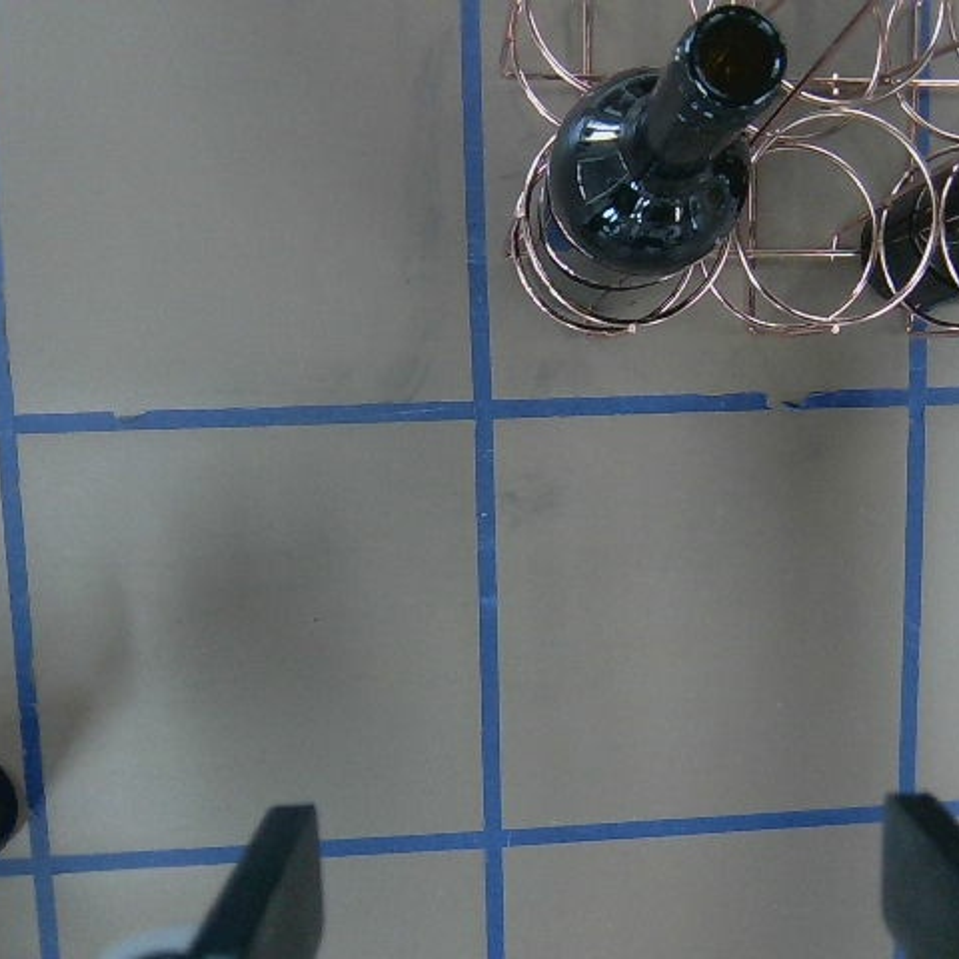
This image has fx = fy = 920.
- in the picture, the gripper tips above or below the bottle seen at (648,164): below
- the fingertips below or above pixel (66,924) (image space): above
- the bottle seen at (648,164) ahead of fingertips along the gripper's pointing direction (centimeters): 14.3
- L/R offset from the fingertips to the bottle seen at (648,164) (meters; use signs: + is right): 0.026
